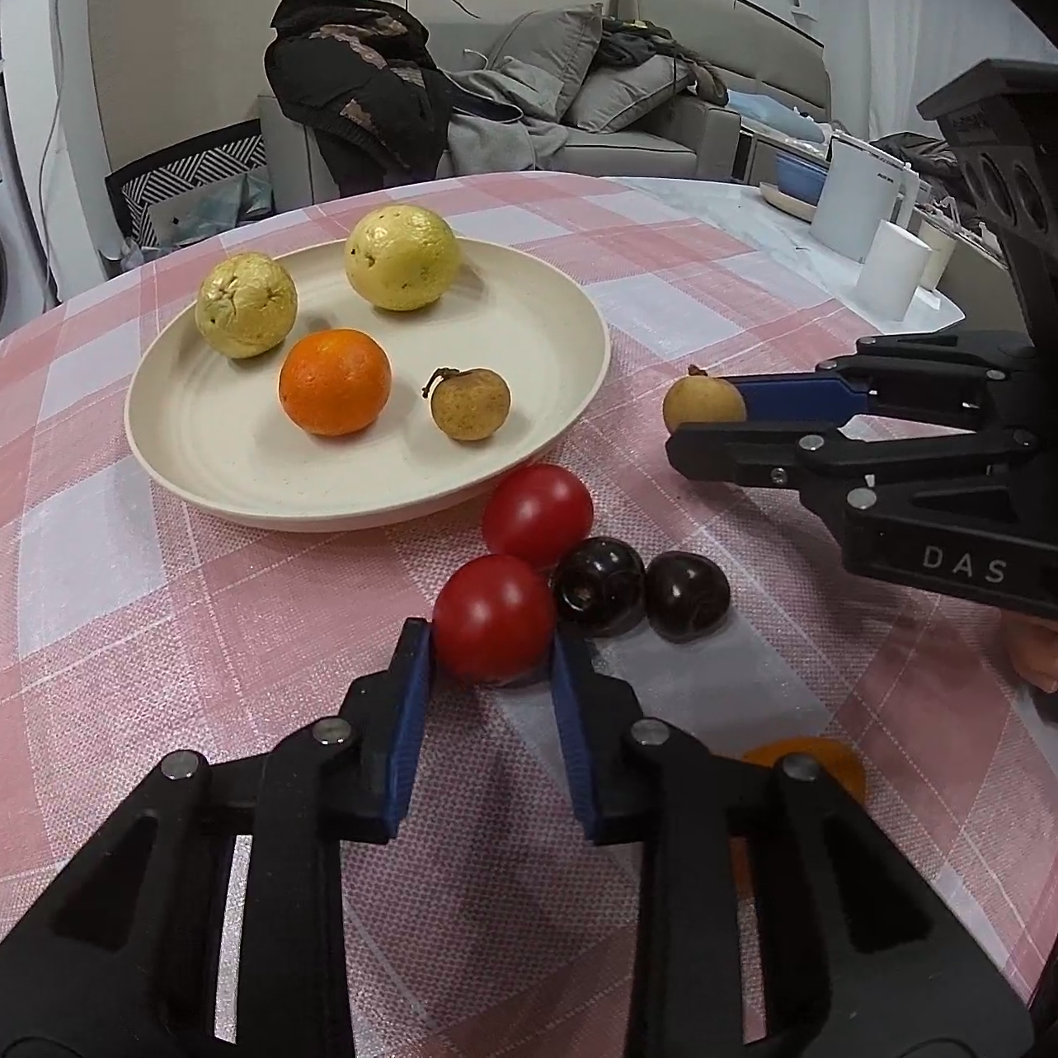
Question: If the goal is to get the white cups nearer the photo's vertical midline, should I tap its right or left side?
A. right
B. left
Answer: A.

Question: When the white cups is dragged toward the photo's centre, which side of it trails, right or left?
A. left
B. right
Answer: B.

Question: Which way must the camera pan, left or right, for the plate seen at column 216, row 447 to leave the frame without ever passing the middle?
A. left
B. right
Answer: B.

